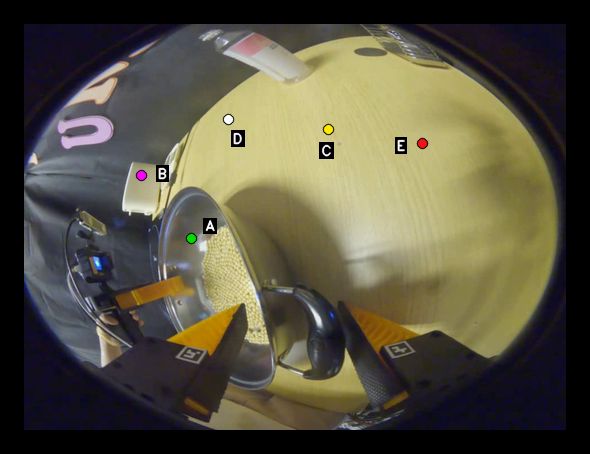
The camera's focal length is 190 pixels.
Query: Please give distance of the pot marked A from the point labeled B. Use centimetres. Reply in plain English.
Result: The actual distance between the pot marked A and the point labeled B is close to 58 cm.
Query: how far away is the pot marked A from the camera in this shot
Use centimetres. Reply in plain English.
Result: The depth of the pot marked A is 27 cm.
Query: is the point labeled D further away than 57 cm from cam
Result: no
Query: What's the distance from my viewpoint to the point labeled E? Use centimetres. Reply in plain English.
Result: From the lens, the point labeled E is about 11 cm away.
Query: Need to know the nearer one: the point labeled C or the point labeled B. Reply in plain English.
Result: In the comparison between the point labeled C and the point labeled B, the closer to the camera is the point labeled C.
